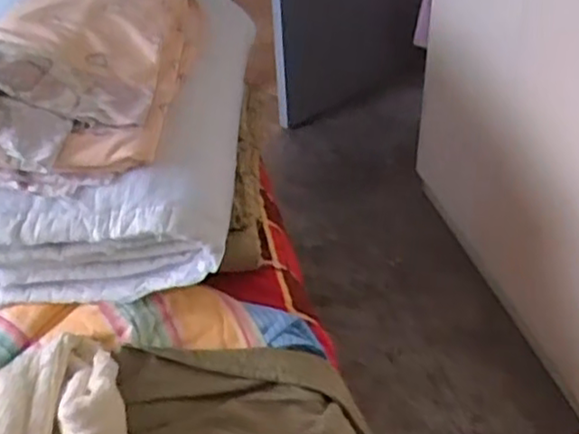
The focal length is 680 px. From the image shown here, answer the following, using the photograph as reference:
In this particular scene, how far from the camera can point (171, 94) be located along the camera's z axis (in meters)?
1.07

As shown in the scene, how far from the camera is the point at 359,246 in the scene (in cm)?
182.2

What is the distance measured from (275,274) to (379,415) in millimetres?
440

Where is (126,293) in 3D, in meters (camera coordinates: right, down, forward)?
(-0.243, 0.114, 1.025)

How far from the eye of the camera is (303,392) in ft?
3.17

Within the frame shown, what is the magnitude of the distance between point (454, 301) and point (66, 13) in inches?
43.62

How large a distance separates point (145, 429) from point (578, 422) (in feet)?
3.01

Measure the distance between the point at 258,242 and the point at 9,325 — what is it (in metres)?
0.41

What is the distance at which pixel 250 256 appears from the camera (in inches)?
45.17

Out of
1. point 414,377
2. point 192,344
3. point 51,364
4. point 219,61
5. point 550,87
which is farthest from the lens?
point 414,377

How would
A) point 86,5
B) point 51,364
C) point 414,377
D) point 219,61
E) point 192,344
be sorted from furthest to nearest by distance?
1. point 414,377
2. point 219,61
3. point 86,5
4. point 192,344
5. point 51,364

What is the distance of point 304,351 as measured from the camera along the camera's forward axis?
1.03m

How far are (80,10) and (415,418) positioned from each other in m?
1.02

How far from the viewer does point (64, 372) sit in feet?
3.02

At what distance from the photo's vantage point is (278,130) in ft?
7.69

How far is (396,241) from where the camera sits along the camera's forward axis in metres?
1.84

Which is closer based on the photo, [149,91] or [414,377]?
[149,91]

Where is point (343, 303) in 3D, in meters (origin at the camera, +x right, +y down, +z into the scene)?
(0.132, 0.210, 1.662)

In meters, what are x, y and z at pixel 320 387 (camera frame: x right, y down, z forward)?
(0.044, 0.243, 0.980)

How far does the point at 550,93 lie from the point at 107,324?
683 mm

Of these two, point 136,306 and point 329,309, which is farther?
point 329,309

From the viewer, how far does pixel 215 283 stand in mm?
1130
